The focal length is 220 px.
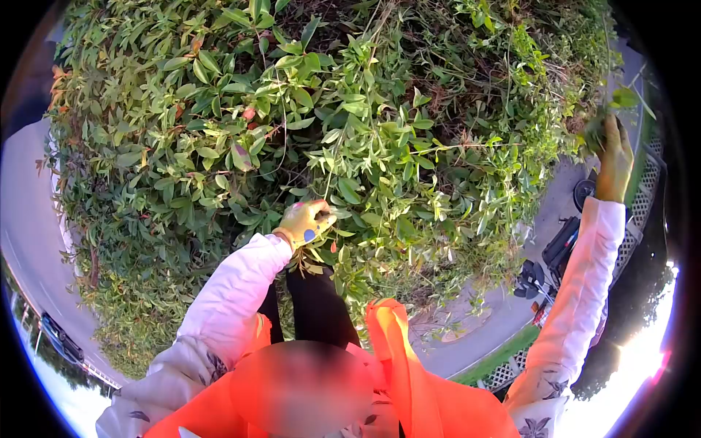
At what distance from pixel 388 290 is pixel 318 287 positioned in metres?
0.75

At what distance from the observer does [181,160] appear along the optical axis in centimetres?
32.7

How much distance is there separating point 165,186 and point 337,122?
0.39 metres

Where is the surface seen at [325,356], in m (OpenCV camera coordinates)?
(-0.020, 0.189, 0.254)

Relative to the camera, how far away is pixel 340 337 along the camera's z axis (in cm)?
47.9

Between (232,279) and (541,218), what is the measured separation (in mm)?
2044

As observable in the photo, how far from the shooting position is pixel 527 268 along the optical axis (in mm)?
1353

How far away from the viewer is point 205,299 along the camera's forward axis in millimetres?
271

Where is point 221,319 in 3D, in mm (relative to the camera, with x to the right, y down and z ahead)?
(-166, 146, 255)

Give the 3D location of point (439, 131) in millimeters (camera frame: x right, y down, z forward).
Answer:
(395, -328, 787)

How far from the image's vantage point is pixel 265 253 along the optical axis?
360 millimetres

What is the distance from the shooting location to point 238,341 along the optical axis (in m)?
0.27

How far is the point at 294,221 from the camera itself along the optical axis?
41.1 cm

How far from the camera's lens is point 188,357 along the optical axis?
0.17 metres

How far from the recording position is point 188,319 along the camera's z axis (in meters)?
0.23
